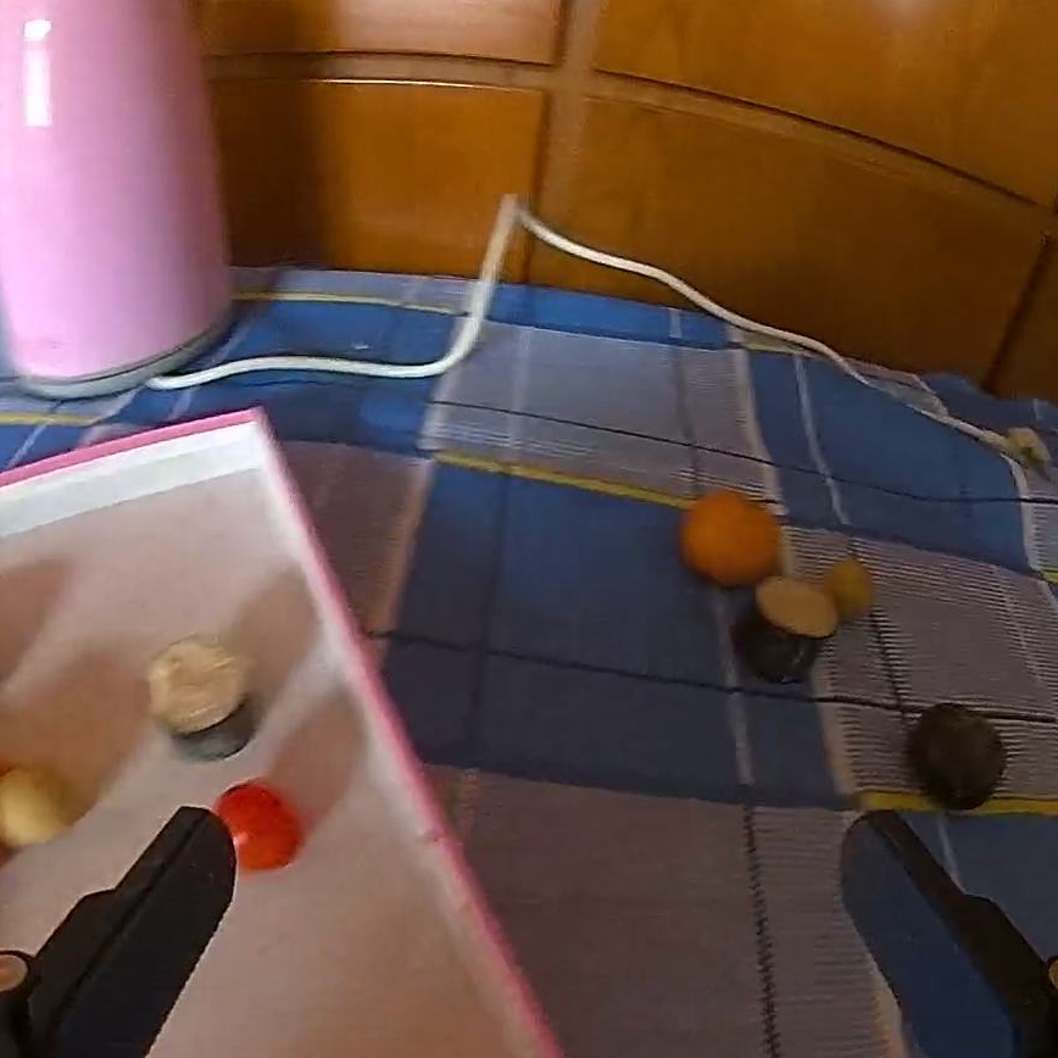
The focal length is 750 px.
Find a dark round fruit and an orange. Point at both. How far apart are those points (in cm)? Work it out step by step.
Dark round fruit: at (957, 755), depth ≈ 23.4 cm
Orange: at (727, 529), depth ≈ 29.4 cm
Offset in the image plane ≈ 11.2 cm
Depth offset = 29.4 - 23.4 = 6.0 cm
Distance = sqrt(offset in the image plane^2 + depth offset^2) = sqrt(11.2^2 + 6.0^2) = 12.7 cm
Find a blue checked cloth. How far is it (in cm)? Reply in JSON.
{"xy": [646, 803], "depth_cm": 22.9}
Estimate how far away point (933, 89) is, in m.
0.363
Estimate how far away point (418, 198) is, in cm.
45.5
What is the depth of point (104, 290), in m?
0.310
